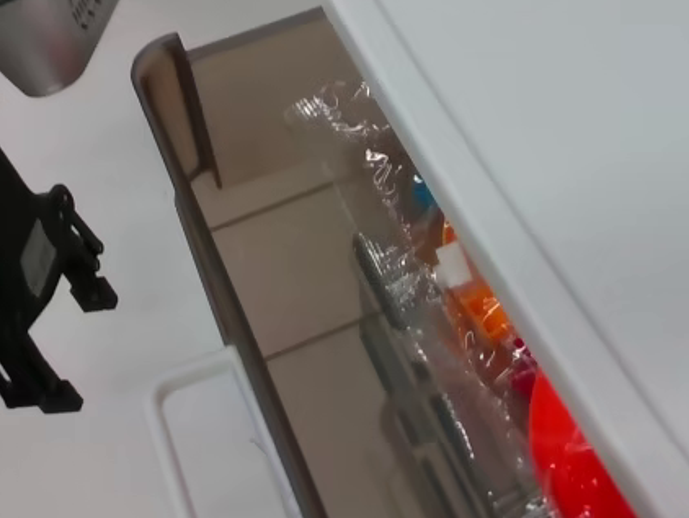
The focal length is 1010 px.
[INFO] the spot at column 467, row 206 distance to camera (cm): 29.3
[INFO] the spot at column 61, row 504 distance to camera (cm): 55.0
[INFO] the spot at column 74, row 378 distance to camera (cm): 58.4
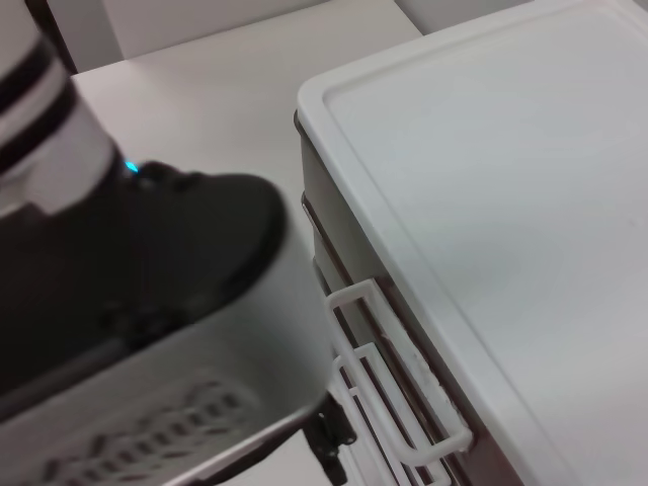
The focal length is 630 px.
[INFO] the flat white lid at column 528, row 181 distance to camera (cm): 31.9
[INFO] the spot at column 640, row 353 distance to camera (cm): 26.5
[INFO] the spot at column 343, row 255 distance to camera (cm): 37.2
